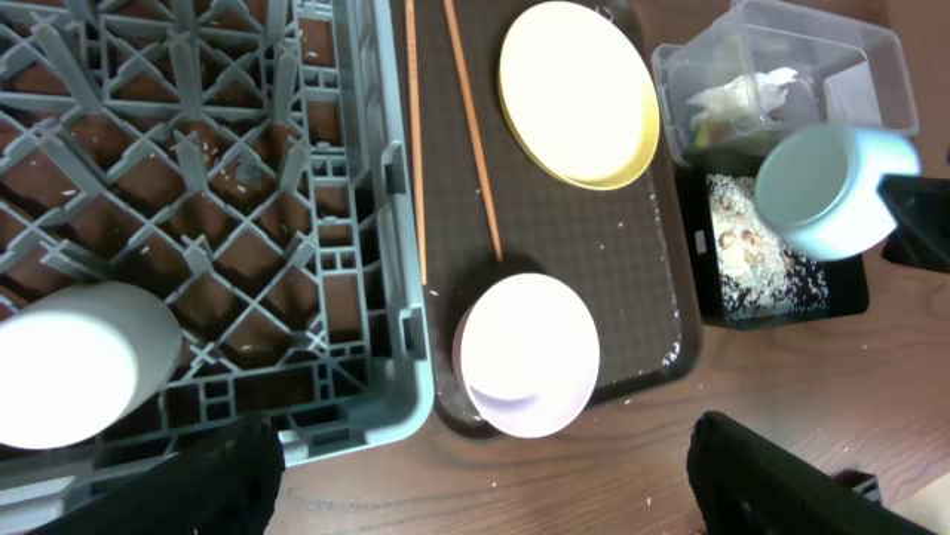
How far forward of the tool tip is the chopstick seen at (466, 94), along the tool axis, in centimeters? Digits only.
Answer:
36.5
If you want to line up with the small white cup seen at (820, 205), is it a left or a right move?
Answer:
right
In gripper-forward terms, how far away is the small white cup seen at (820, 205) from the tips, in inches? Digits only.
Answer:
11.5
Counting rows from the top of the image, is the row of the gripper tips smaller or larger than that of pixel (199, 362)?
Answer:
Larger
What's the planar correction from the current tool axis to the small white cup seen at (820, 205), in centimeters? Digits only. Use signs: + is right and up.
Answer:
[27.1, -5.0]
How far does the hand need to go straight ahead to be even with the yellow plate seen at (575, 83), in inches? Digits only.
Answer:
16.9
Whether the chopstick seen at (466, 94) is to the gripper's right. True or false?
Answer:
False
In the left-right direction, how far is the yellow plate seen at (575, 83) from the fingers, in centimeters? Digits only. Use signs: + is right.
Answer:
9.4
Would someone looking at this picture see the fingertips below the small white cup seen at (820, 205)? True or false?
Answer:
True
